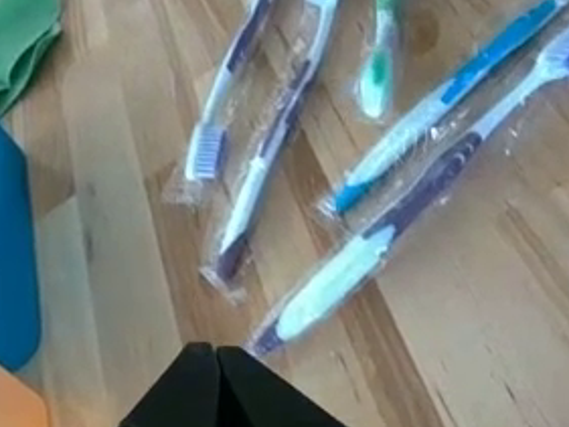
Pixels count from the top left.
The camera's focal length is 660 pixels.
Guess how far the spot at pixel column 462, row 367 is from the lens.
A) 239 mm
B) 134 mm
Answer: A)
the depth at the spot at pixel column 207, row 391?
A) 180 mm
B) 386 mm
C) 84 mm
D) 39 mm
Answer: C)
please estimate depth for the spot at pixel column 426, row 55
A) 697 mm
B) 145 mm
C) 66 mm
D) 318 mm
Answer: D)
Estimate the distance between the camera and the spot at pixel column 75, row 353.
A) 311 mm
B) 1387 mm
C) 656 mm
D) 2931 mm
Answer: A)
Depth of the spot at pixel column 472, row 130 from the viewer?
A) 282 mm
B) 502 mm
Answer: A)
